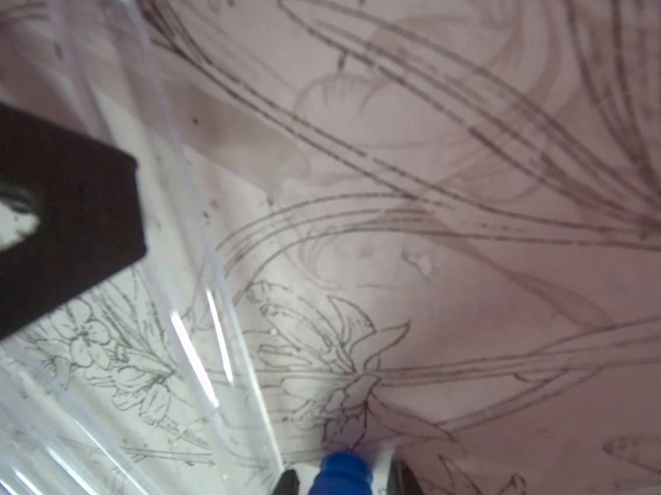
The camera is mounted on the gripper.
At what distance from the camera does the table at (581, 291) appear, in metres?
0.062

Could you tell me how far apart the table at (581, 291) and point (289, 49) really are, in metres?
0.060

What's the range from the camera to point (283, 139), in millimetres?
70

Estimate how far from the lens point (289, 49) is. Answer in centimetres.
6.5

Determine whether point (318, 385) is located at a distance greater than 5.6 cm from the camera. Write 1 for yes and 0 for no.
1

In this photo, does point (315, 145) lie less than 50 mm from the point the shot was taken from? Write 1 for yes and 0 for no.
0

